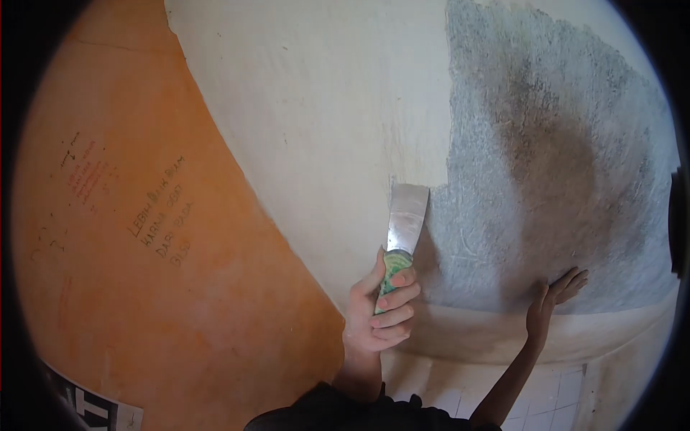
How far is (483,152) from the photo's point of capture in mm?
177

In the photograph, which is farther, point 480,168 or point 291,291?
point 291,291

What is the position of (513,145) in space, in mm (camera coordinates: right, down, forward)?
(154, -72, 155)

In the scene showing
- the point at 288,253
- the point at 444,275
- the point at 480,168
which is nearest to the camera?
the point at 480,168

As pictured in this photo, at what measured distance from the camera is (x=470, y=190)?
0.21m

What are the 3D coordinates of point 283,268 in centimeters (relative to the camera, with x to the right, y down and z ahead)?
(-13.9, 9.8, 45.1)

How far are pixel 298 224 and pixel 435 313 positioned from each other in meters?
0.41

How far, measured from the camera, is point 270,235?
0.41 meters

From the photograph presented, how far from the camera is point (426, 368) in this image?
120.6cm

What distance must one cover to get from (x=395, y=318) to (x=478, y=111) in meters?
0.22

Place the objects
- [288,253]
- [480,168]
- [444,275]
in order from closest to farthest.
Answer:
1. [480,168]
2. [444,275]
3. [288,253]

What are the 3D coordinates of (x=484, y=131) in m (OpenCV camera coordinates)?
(0.123, -0.083, 0.161)

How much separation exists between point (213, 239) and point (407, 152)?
289 mm

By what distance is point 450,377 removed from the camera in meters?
1.24

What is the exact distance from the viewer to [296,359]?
0.51 m

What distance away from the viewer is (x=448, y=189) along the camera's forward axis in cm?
22.7

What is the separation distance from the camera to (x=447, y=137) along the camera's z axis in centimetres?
18.2

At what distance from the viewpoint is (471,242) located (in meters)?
0.28

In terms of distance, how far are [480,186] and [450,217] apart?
0.06m

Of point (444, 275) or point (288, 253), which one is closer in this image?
point (444, 275)

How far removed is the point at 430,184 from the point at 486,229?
0.336 ft

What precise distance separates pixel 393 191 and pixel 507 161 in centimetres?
13.5
